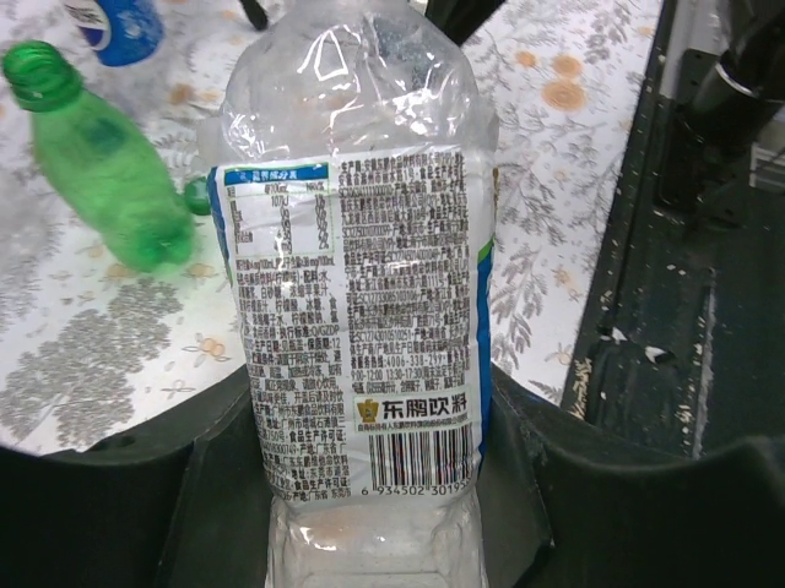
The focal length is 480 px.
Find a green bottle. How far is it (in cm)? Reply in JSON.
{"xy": [93, 156], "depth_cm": 24.7}
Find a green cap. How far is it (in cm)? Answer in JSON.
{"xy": [44, 82], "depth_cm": 22.0}
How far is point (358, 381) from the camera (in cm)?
9.1
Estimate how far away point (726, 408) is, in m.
0.31
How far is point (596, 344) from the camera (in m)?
0.34
